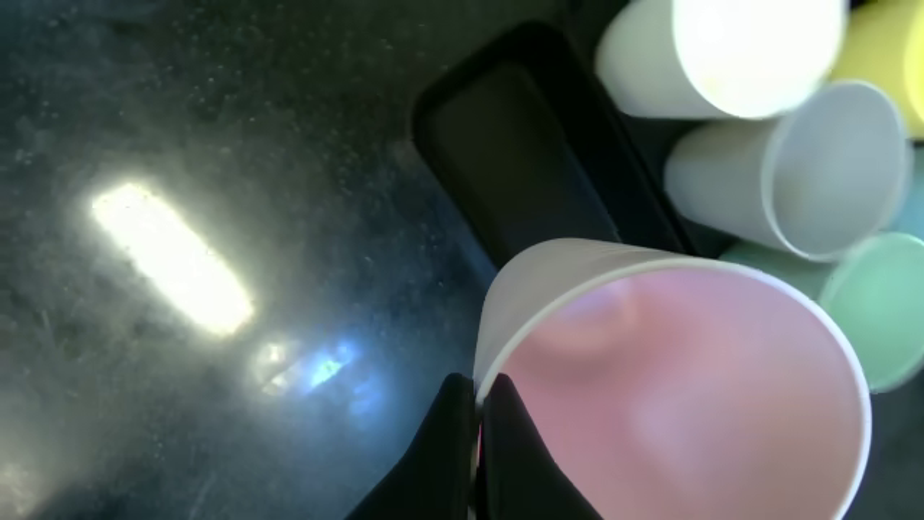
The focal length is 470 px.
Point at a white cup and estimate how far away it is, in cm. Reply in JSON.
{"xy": [794, 181], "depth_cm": 23.7}
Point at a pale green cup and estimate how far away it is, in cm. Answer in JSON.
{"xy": [868, 288], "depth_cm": 23.8}
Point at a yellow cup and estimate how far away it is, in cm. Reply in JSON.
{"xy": [881, 59], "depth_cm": 21.0}
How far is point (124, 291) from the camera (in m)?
0.22
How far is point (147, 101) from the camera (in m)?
0.21
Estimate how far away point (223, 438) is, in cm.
24.1
